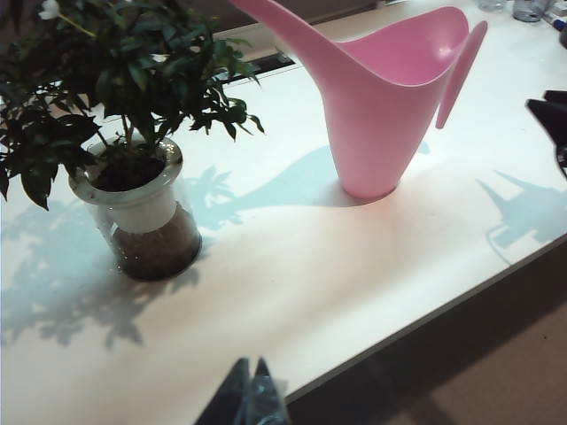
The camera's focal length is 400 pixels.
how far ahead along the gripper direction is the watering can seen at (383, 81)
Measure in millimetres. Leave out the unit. 337
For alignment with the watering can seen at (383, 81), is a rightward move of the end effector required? Yes
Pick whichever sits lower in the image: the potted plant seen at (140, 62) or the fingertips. The fingertips
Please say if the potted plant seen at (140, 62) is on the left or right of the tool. left
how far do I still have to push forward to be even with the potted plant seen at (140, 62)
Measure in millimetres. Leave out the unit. 278
